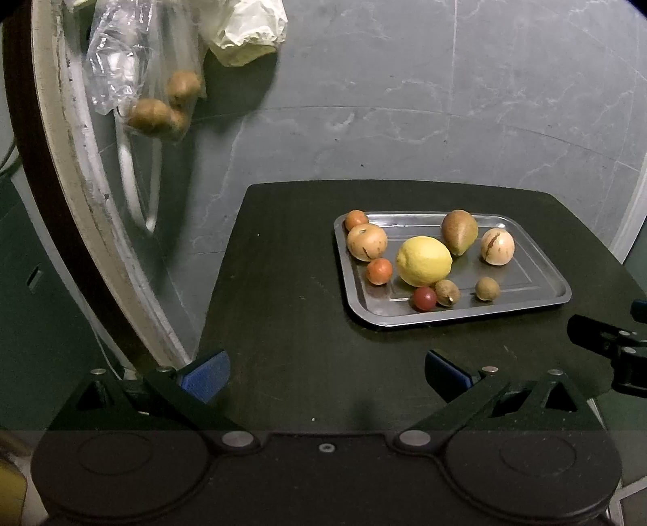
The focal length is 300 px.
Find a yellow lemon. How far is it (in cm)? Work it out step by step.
Pixel: (423, 261)
Opposite edges: (420, 236), (427, 286)
Apparent size = √((427 − 420)² + (286 − 236)²) = 50 px
Real size ≈ 5.3 cm
Distance from the camera = focal length × real size ÷ apparent size = 300 × 5.3 ÷ 50 = 31.8 cm
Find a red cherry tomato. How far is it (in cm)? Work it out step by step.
Pixel: (424, 298)
Opposite edges: (424, 287), (424, 312)
Apparent size = 312 − 287 = 25 px
Real size ≈ 2.5 cm
Distance from the camera = focal length × real size ÷ apparent size = 300 × 2.5 ÷ 25 = 30.0 cm
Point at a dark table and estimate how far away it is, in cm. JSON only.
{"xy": [282, 323], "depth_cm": 29.2}
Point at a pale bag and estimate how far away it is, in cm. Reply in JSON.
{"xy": [251, 28], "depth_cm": 30.4}
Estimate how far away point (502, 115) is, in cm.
45.6
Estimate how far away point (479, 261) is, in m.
0.365
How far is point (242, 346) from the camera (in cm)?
27.1
